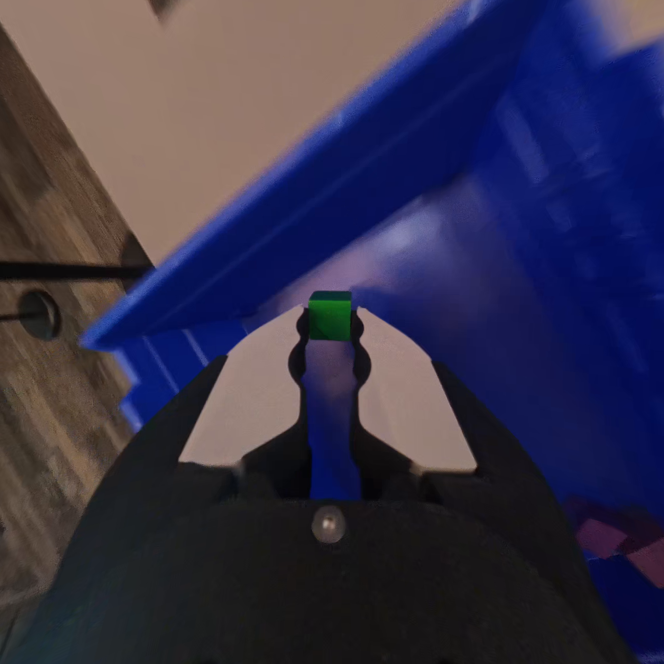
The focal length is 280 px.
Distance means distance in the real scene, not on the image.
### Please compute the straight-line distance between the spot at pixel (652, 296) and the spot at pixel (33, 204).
Close to 189.9cm.

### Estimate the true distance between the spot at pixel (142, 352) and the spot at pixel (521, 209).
Around 20.5cm, point to point.

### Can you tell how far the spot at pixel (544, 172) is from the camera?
I'd say 11.1cm.

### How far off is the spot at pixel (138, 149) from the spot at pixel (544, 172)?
About 27.0cm, straight-line.

